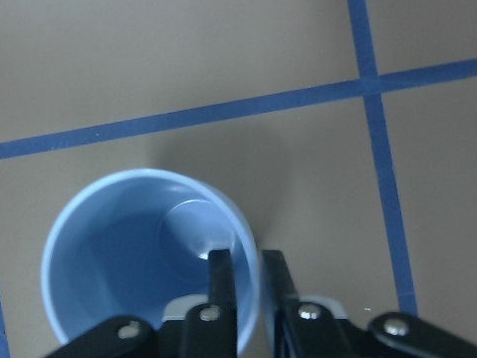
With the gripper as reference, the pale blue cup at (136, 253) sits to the left.
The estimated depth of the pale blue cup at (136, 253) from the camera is 0.241 m.
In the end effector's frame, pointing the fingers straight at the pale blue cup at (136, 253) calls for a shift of 0.053 m left and 0.022 m down.
